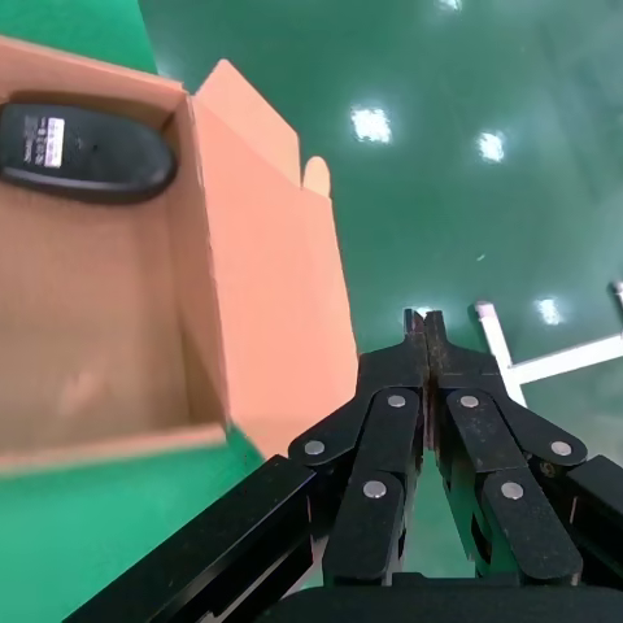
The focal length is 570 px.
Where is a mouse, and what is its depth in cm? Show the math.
Location: (83, 134)
Endpoints: (73, 198), (92, 109)
Span in the image = sqrt((92 - 73)^2 + (198 - 109)^2) = 91 px
Physical span ≈ 6.1 cm
Distance from the camera = focal length * physical span / span in the image = 570 * 6.1 / 91 = 38.2 cm
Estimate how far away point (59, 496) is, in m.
0.311
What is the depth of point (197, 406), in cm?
38.9
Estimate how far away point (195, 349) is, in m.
0.392
